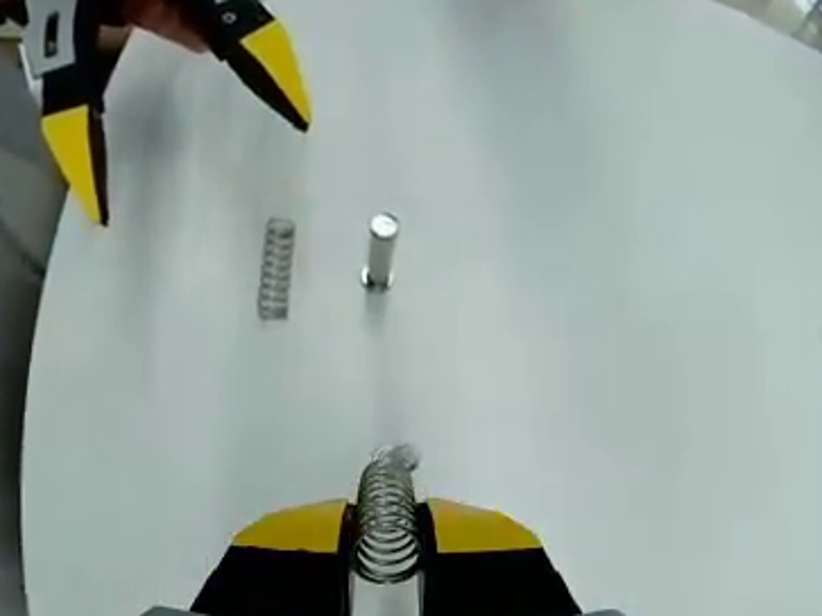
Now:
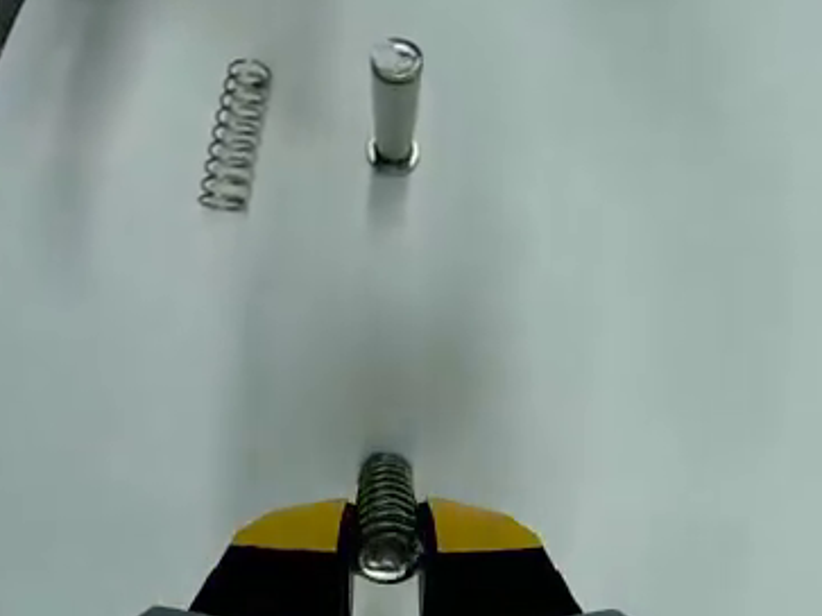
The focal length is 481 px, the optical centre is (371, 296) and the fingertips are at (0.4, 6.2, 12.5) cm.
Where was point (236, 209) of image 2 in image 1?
[282, 318]
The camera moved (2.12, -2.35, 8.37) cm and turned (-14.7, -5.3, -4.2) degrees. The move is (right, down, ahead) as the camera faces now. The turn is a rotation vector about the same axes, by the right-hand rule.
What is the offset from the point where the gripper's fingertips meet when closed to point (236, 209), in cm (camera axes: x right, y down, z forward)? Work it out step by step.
In image 1: (282, 318)
Lens distortion: small
Corrected for the turn = (282, 318) rotated by (14.7, 5.3, 4.2) degrees = (329, 189)
Shift in x = 329 - 236 = 93 px
Pixels from centre = 329 - 371 = -42 px
Depth = (focal length * move right - pixels from centre * move ahead) / shift = (481 * 2.12 - (-42) * 8.37) / 93 = (1019.72 - (-351.54)) / 93 = 1371.26 / 93 = 14.7 cm
Right of the camera ~ -4.3 cm
Down from the camera ~ -2.8 cm
Offset = (right, down, depth) - fingertips = (-4.3, -2.8, 14.7) - (0.4, 6.2, 12.5) = (-4.7, -9.0, 2.2) cm
Is that point where the fingertips would close? no
